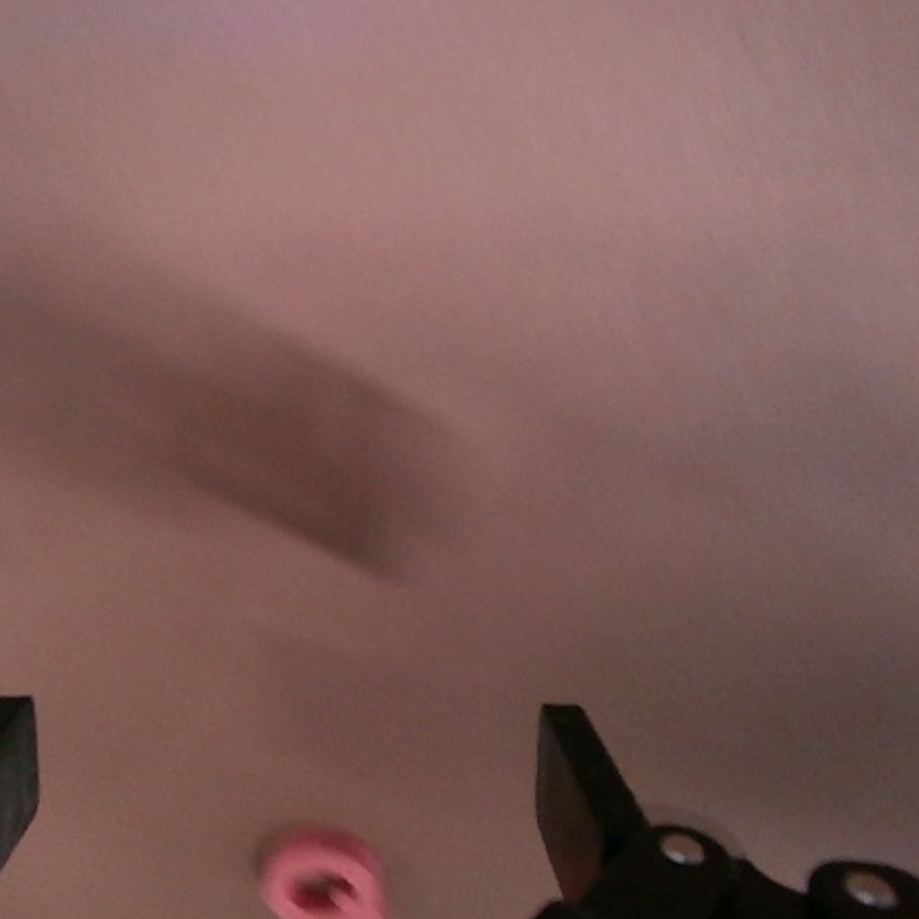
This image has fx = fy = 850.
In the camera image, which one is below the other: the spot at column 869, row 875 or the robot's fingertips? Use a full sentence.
The spot at column 869, row 875 appears below the robot's fingertips in the camera image.

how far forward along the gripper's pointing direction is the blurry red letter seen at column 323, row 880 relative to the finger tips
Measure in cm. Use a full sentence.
Along the gripper's pointing direction, the blurry red letter seen at column 323, row 880 lies ahead of the fingertips by 7.6 centimeters.

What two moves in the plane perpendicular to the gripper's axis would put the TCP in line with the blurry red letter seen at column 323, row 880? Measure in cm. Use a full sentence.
To line the gripper up with the blurry red letter seen at column 323, row 880 in its own frame, it should move 0.5 centimeters right and 7.8 centimeters down.

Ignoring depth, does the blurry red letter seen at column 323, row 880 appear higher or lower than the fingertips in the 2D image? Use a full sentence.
In the 2D image, the blurry red letter seen at column 323, row 880 appears lower than the fingertips.

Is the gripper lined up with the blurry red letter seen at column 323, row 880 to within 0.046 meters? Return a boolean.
False

